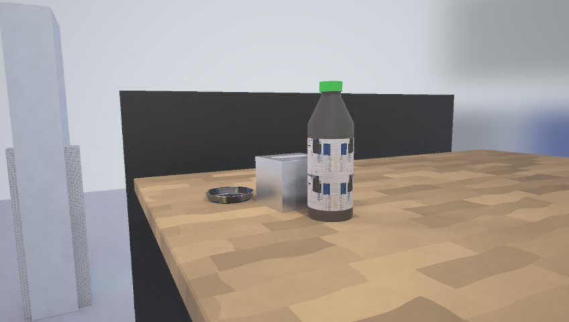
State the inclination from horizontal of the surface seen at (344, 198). 90 degrees
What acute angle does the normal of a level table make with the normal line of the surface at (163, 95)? 90 degrees
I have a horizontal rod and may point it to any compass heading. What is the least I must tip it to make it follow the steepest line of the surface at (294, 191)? 90 degrees
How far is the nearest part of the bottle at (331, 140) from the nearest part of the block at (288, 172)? 1.7 centimeters
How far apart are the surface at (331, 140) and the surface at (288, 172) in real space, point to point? 8.9 centimeters
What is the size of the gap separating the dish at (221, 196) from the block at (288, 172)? 1.3 centimeters
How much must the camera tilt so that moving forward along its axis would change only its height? 82 degrees
